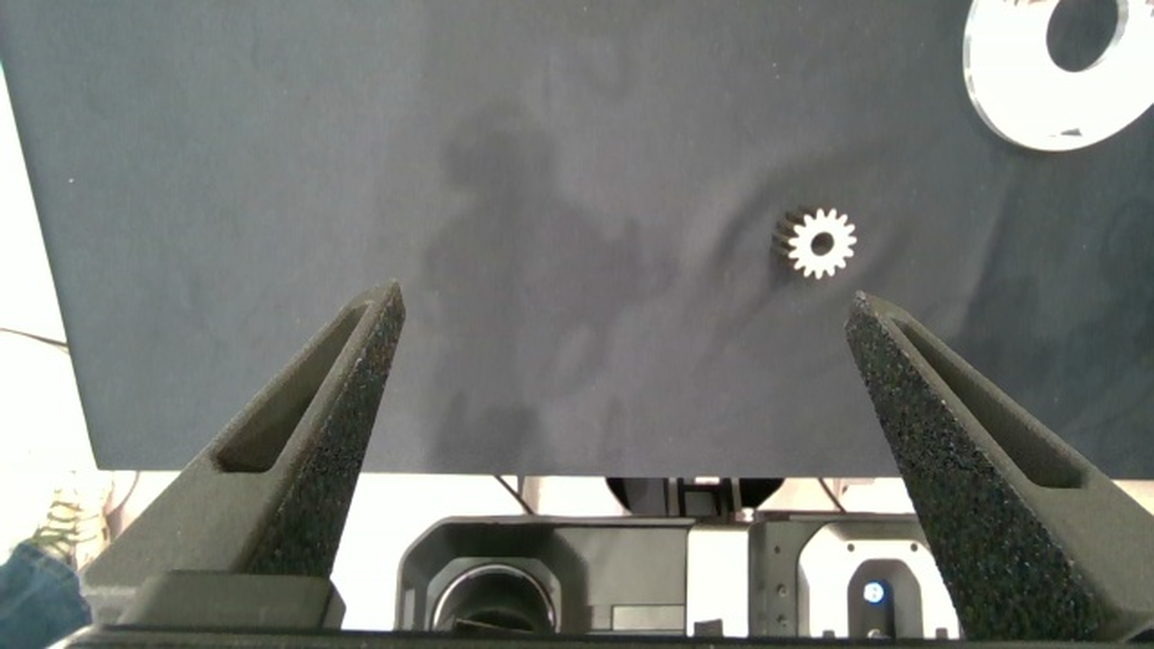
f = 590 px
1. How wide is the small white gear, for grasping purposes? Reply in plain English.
To grasp the small white gear, the gripper must open about 4.4 cm.
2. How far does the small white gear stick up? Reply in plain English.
In this pose, the height of the small white gear is 2.4 cm.
